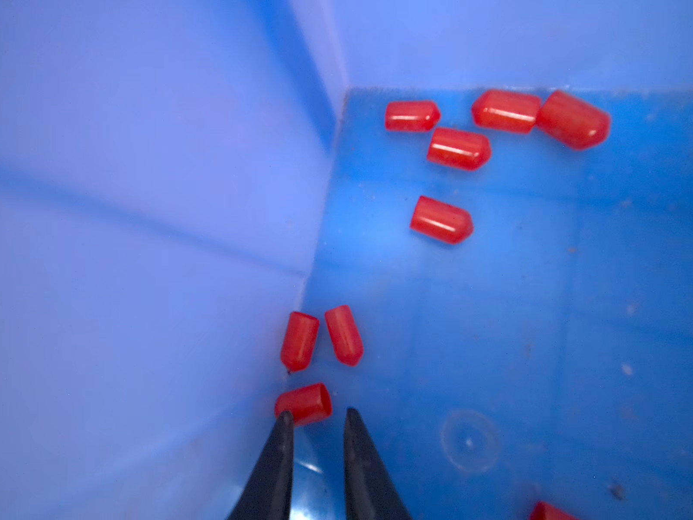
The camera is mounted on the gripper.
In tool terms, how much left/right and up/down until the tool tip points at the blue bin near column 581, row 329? Just 0.083 metres right and 0.027 metres up.
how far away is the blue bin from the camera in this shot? I'd say 0.093 metres.
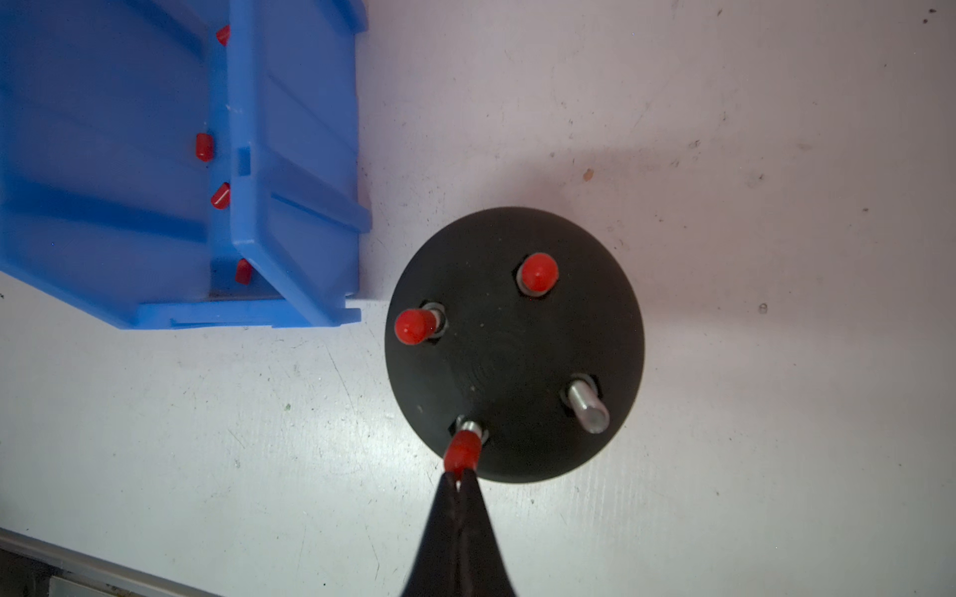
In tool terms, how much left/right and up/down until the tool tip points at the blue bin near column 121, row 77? Just 0.223 metres left and 0.110 metres up.
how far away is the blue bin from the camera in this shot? I'd say 0.216 metres.
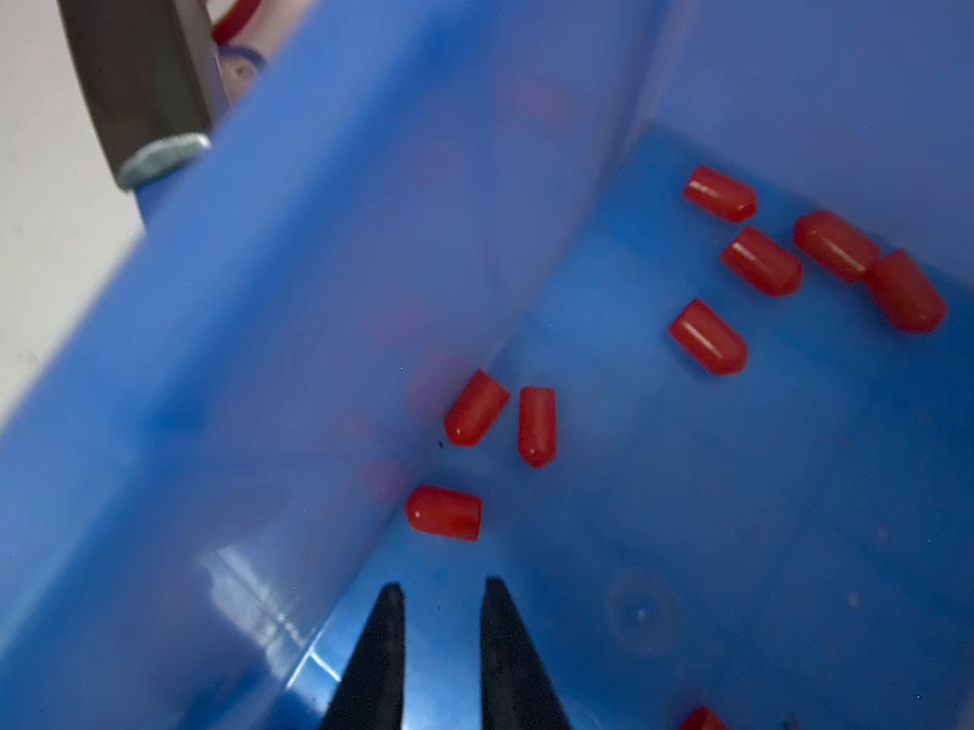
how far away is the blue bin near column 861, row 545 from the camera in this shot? I'd say 0.122 metres.
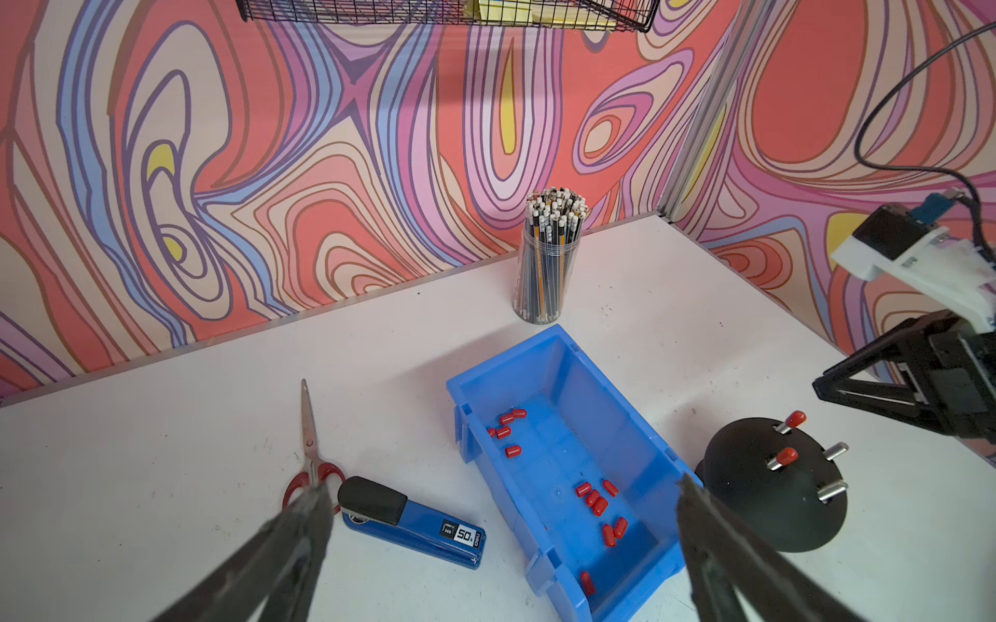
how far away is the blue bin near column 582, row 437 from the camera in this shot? I'd say 0.443 metres.
